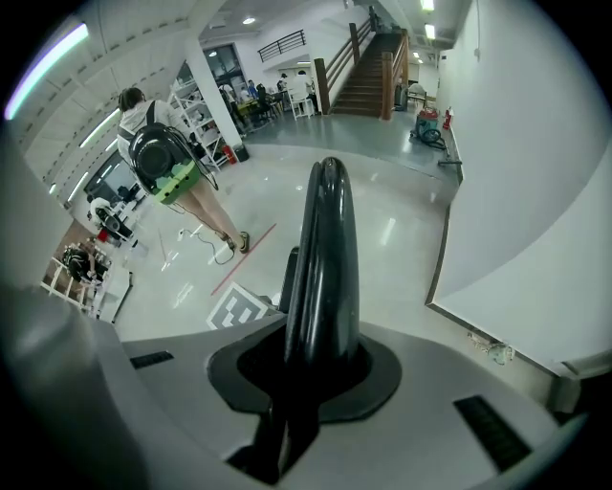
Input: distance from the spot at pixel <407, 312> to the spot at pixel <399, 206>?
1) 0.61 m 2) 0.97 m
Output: 2)
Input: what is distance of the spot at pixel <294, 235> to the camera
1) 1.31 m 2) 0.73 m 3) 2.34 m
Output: 1)
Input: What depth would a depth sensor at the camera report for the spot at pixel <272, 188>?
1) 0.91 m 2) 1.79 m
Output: 2)
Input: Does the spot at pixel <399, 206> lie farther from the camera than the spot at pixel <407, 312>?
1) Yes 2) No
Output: 1)
